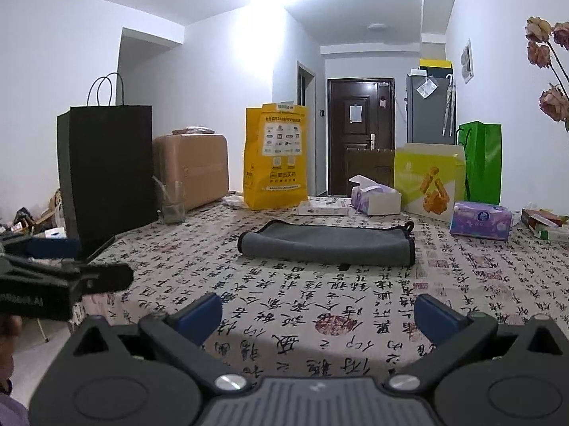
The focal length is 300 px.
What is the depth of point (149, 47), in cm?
304.7
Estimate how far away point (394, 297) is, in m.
0.361
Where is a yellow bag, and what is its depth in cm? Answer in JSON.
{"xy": [275, 173], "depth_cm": 82.7}
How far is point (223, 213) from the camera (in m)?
0.818
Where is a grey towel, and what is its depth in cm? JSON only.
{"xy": [279, 240], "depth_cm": 48.9}
